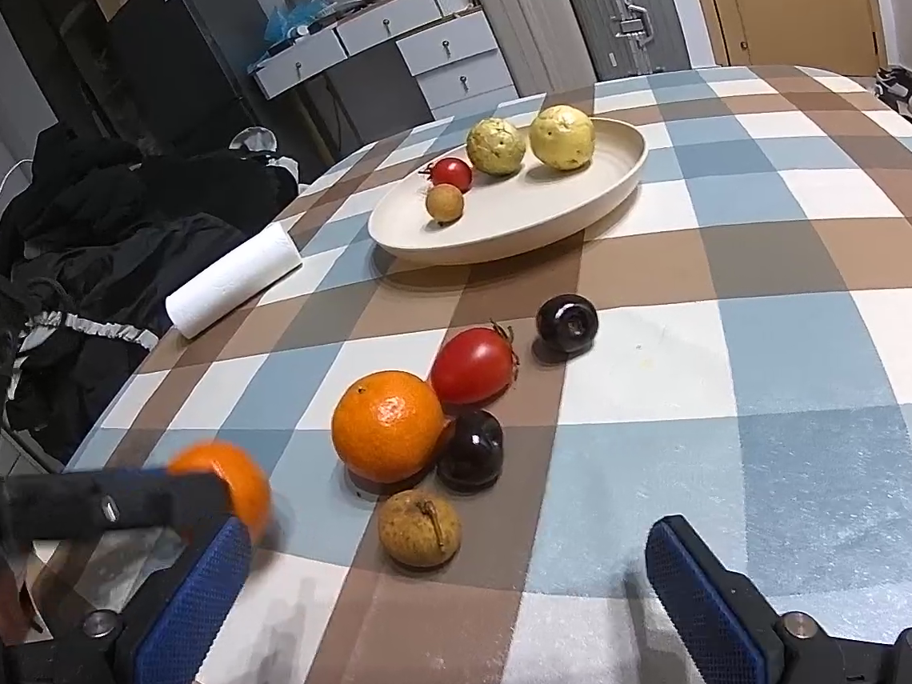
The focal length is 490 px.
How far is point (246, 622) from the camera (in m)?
0.172
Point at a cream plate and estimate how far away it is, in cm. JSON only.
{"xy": [625, 186], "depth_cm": 25.1}
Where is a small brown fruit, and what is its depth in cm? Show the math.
Position in the image: (421, 528)
Edge pixels: (379, 535), (461, 526)
Apparent size = sqrt((461 - 379)^2 + (535 - 526)^2) = 82 px
Real size: about 2.7 cm
Distance = focal length * real size / apparent size = 490 * 2.7 / 82 = 16.1 cm
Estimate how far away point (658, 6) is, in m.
1.209
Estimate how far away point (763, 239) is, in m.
0.209
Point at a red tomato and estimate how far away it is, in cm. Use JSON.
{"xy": [474, 362], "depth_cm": 19.7}
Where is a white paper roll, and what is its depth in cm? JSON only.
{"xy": [233, 286], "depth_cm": 39.5}
